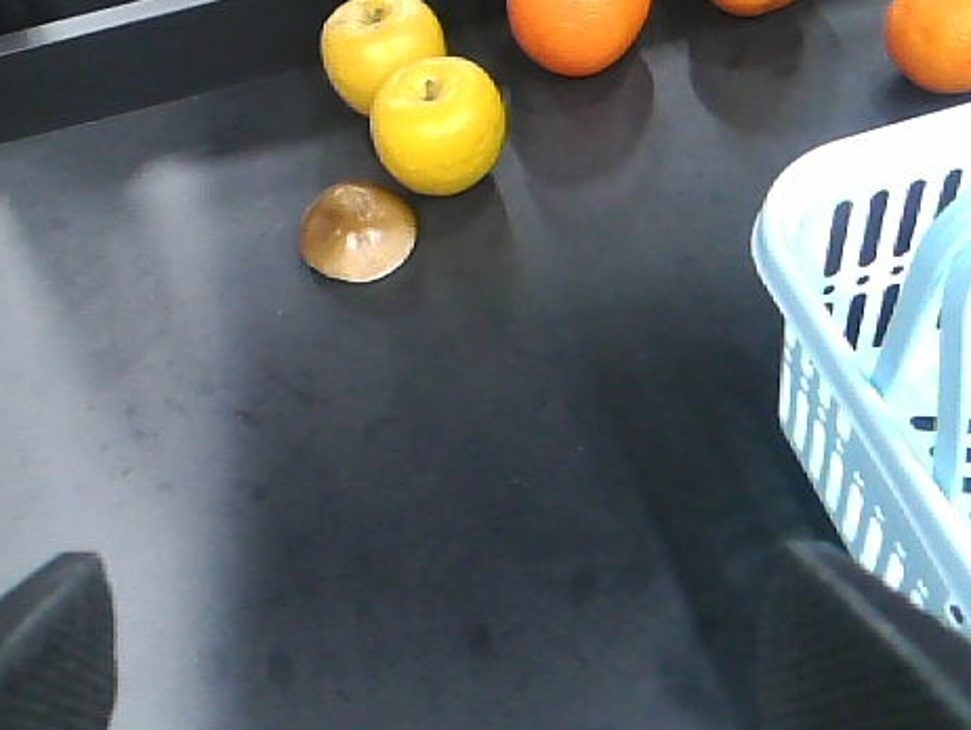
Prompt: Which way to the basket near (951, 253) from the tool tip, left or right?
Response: right

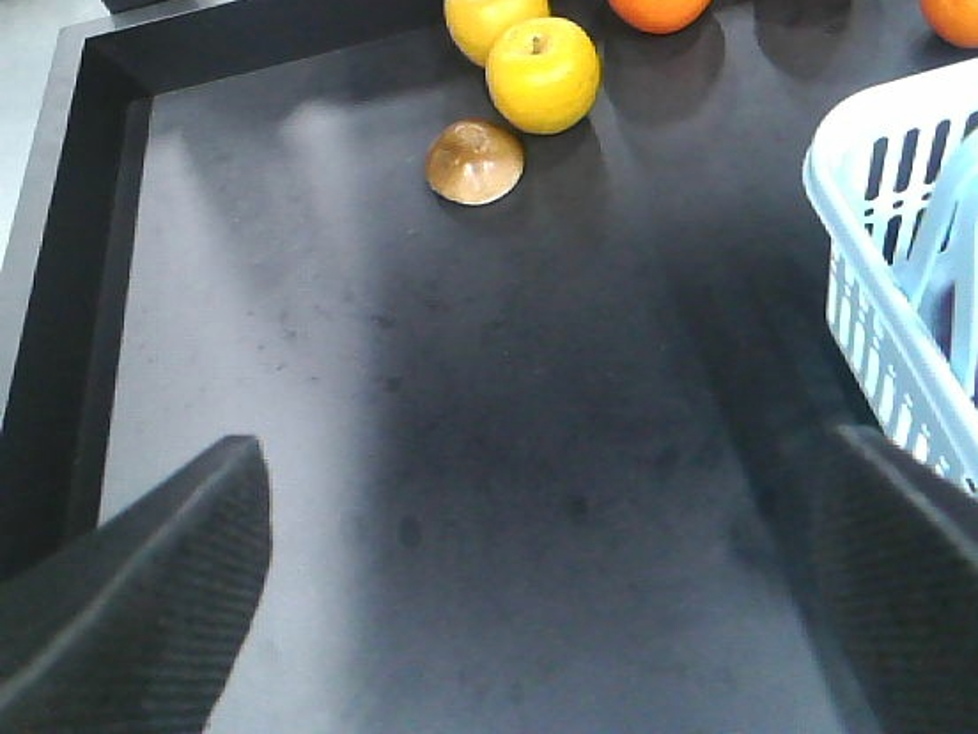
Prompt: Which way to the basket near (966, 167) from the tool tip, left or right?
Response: right

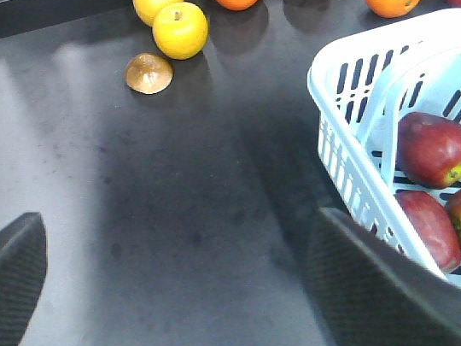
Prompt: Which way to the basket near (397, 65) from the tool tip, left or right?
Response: right

